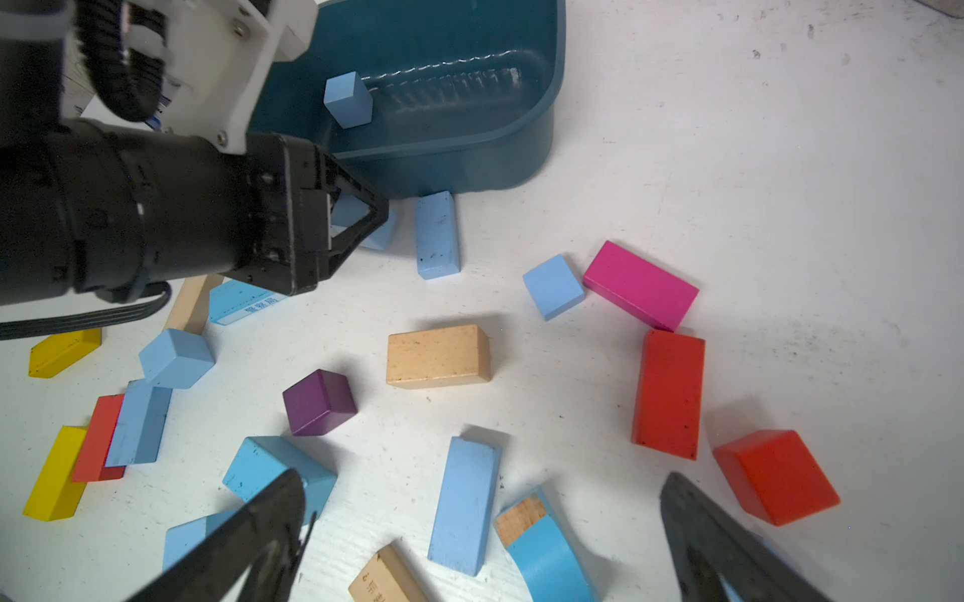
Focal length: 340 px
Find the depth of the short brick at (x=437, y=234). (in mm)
253 millimeters
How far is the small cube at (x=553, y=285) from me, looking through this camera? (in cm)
21.9 centimeters
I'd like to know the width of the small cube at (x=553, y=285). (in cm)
3.0 centimeters
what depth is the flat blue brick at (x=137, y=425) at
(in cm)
26.0 centimeters
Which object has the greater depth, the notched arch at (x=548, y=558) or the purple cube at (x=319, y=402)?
The purple cube
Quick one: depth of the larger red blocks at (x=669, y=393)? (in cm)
18.4 centimeters
